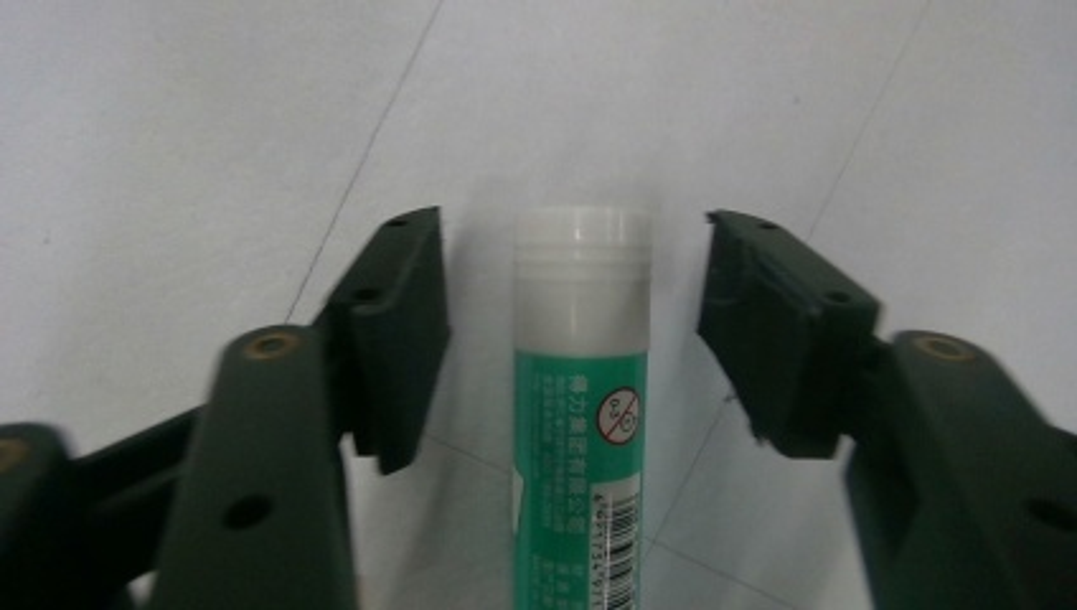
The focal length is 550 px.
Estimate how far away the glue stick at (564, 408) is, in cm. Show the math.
Real size ~ 2.2 cm
Endpoints: (517, 408), (644, 409)
Size in pixels = sqrt((644 - 517)**2 + (409 - 408)**2) = 127 px
Distance = focal length * real size / size in pixels = 550 * 2.2 / 127 = 9.5 cm
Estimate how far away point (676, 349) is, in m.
0.12
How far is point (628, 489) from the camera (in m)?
0.10
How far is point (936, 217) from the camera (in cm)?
12.0
